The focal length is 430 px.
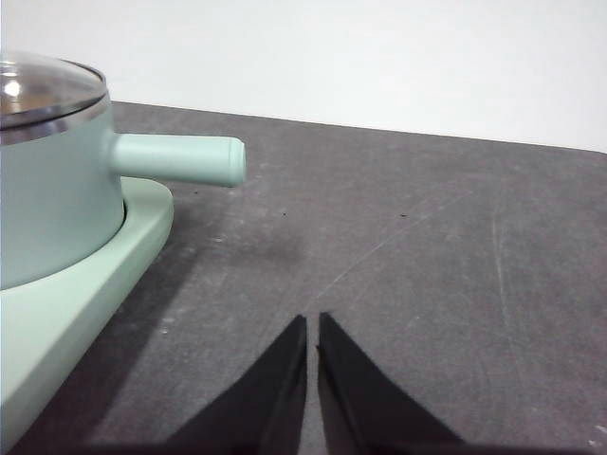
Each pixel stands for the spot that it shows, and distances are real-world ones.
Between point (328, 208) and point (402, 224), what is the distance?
0.265 feet

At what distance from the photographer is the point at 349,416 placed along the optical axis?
0.247ft

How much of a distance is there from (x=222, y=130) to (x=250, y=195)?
219mm

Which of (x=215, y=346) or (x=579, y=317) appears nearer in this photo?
(x=215, y=346)

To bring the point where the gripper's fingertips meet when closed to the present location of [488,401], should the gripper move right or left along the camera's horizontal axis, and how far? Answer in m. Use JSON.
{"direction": "right", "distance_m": 0.108}

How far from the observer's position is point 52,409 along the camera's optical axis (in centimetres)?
23.6

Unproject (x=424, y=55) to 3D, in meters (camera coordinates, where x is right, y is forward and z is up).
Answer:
(0.173, 0.654, 0.260)

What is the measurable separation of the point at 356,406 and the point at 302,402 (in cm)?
3.5

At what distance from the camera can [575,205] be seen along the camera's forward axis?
1.700 feet

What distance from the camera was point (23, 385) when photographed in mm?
187

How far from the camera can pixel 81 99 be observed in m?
0.24

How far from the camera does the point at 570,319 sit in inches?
13.18

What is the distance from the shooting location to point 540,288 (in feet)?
1.20

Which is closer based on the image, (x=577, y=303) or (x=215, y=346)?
(x=215, y=346)

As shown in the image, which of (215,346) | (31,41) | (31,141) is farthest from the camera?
(31,41)

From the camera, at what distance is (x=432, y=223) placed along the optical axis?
1.486 ft

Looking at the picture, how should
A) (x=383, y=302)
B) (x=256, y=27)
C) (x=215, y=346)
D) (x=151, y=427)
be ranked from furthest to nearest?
(x=256, y=27), (x=383, y=302), (x=215, y=346), (x=151, y=427)

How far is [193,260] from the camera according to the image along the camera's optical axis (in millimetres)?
366

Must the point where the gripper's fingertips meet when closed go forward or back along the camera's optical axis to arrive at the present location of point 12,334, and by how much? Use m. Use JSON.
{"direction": "forward", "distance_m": 0.085}

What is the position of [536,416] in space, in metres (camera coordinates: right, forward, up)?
(0.135, 0.257, -0.114)

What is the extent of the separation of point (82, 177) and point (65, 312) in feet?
0.25

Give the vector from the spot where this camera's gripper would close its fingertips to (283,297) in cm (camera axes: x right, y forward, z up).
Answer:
(-2.3, 21.0, -2.6)

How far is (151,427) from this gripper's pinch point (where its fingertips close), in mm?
161

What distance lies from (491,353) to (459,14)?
1.693 ft

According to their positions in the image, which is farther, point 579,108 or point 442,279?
point 579,108

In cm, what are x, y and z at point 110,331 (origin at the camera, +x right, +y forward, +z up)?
(-13.5, 28.9, -7.1)

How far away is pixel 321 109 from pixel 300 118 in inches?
1.59
